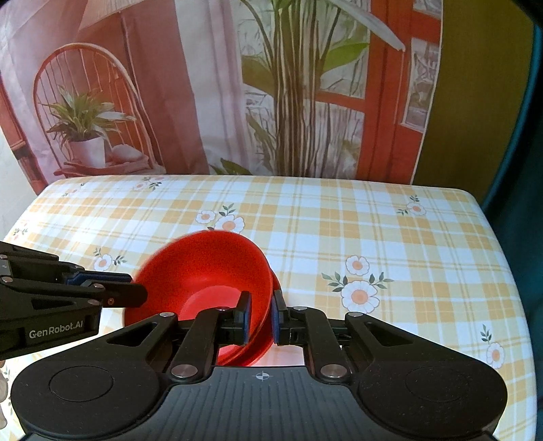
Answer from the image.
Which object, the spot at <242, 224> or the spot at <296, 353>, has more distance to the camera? The spot at <242, 224>
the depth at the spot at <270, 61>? 31cm
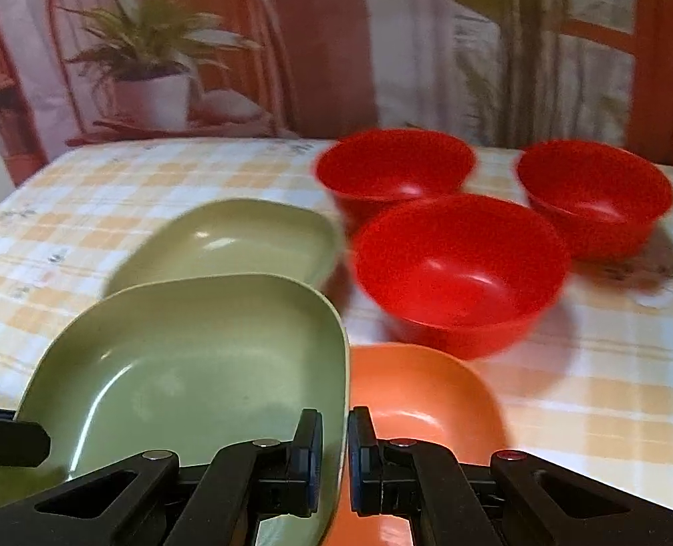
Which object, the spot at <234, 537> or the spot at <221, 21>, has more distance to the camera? The spot at <221, 21>
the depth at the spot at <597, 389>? 24cm
